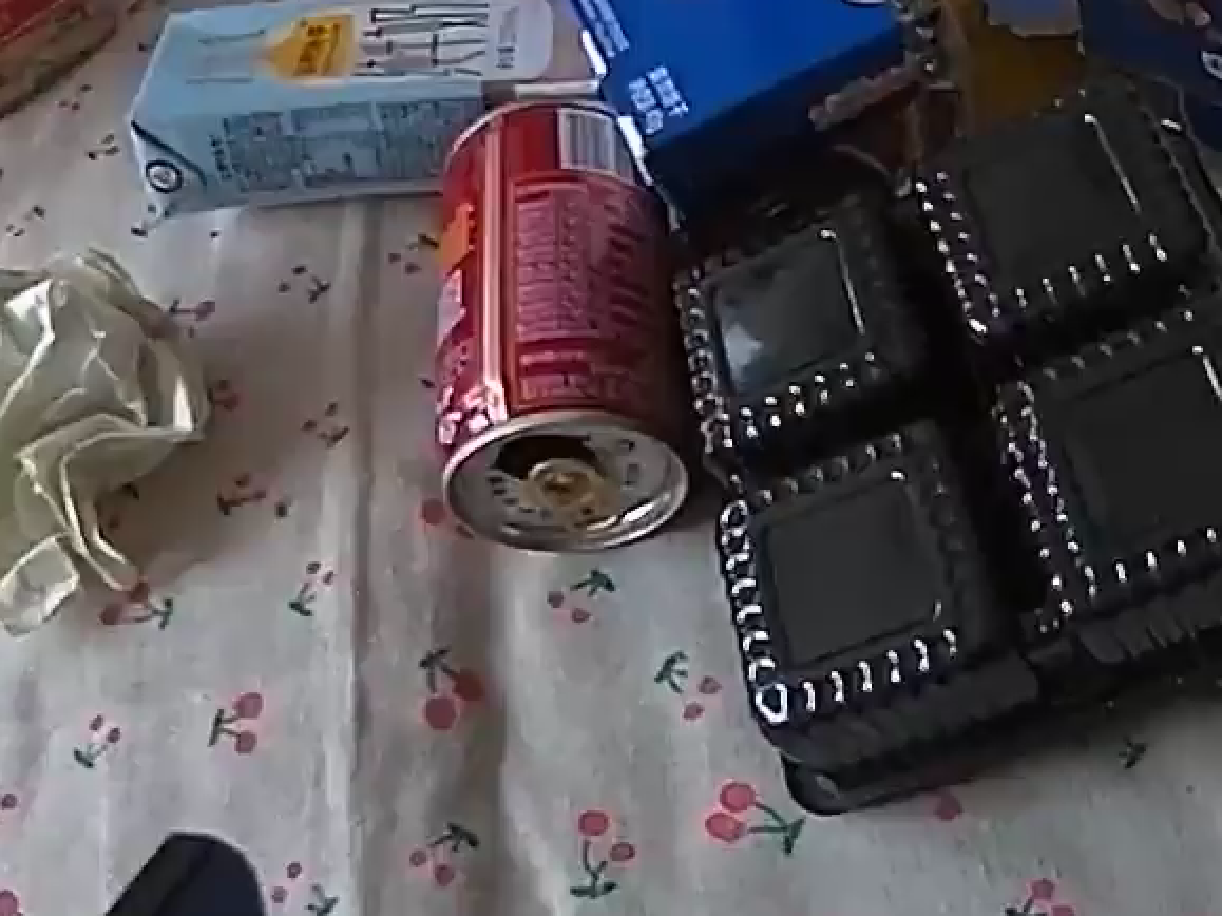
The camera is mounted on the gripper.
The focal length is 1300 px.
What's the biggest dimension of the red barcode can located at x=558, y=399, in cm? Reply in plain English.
A ruler laid along the red barcode can located at x=558, y=399 would read about 9.3 centimetres.

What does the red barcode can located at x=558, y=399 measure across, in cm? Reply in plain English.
To fit around the red barcode can located at x=558, y=399, the fingers should spread 4.4 centimetres.

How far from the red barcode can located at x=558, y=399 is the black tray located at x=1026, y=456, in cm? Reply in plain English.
distance from the black tray located at x=1026, y=456 to the red barcode can located at x=558, y=399 is roughly 8.2 centimetres

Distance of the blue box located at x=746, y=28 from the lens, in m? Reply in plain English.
Measured from the camera, the blue box located at x=746, y=28 is 0.242 metres away.

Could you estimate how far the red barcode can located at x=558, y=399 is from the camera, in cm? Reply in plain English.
The red barcode can located at x=558, y=399 sits 22.4 centimetres from the camera.

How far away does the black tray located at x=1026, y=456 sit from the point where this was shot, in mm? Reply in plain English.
The distance between the lens and the black tray located at x=1026, y=456 is 201 millimetres.

